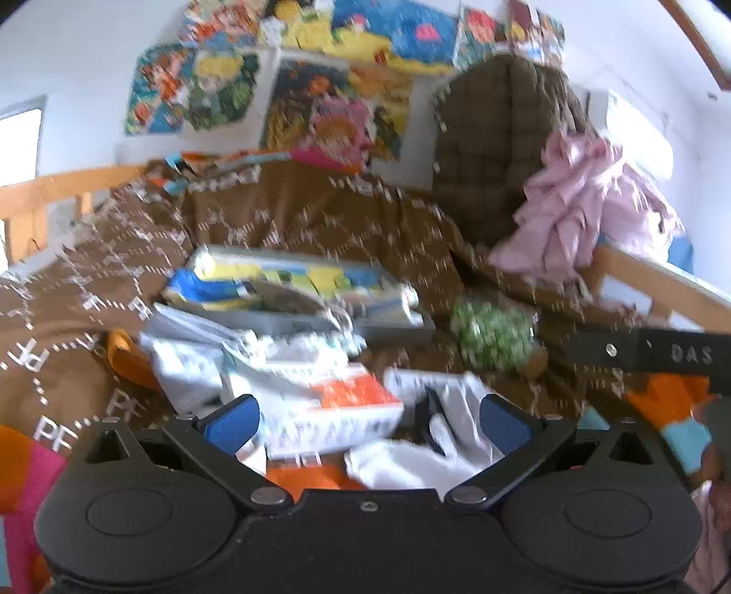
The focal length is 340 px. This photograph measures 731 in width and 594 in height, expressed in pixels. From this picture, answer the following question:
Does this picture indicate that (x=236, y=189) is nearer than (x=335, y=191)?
Yes

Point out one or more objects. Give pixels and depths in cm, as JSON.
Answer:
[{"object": "crumpled white cloth", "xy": [438, 438], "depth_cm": 29.8}, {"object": "shallow grey box", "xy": [297, 324], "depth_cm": 40.8}, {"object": "orange-and-white packet", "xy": [338, 411], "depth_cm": 26.7}]

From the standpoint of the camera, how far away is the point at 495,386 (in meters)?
0.407

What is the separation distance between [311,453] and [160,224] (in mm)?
587

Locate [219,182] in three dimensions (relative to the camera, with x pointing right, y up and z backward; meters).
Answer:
(-0.367, 0.322, -0.731)

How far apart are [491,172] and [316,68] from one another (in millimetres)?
747

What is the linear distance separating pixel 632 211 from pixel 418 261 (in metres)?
0.518

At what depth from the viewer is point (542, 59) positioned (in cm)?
112.8

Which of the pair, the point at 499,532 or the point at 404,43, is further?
the point at 404,43

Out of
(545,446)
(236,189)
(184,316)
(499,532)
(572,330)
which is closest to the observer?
(499,532)

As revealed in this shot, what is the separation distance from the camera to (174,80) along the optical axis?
34.80 inches

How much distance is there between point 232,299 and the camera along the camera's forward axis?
0.483 m

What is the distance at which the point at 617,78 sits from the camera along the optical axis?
1225 mm

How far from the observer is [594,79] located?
1227 millimetres

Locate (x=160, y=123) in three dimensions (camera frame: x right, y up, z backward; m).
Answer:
(-0.775, 0.710, -0.941)

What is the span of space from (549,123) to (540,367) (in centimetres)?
71.8

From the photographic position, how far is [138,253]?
417mm

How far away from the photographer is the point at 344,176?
0.833 m
